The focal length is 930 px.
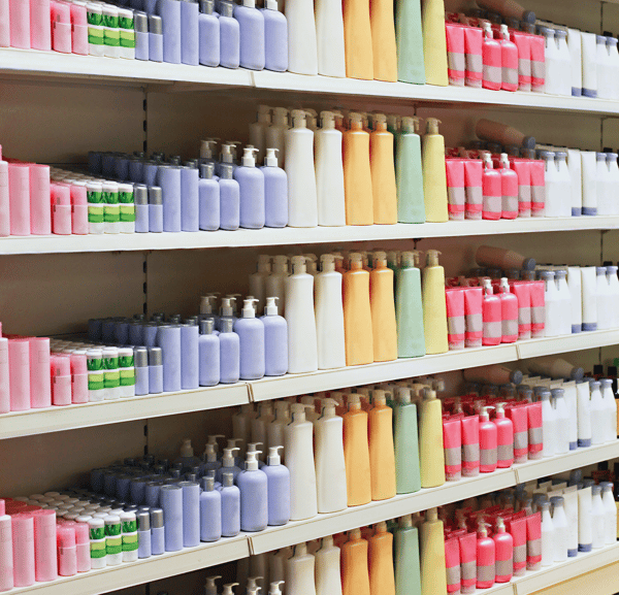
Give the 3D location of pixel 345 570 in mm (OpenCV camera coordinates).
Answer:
(107, 820, 2791)

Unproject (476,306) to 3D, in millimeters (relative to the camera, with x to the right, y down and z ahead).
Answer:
(565, 31, 3154)

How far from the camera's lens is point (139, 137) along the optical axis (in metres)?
2.78

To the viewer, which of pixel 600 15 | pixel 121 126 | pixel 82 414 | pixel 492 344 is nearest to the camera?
pixel 82 414

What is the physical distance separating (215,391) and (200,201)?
501mm

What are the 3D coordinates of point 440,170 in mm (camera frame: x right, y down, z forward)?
(423, -412, 3018)

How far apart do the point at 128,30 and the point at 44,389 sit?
89 cm

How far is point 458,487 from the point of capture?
3076 millimetres

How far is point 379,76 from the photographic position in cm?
281

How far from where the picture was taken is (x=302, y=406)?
267 centimetres

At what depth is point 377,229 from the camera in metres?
2.83

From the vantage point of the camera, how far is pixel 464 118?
3.67 meters

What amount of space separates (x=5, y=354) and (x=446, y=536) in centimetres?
168

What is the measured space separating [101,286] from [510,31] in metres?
1.71

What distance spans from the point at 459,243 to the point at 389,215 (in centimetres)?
89

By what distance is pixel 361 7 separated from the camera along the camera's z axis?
2.72m

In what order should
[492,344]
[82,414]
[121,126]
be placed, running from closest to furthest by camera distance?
[82,414] → [121,126] → [492,344]

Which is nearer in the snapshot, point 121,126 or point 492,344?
point 121,126

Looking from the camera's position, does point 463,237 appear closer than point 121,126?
No

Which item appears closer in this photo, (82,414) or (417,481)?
(82,414)

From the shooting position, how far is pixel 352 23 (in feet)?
8.91

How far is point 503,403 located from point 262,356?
116 centimetres

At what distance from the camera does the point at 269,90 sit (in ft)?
8.99
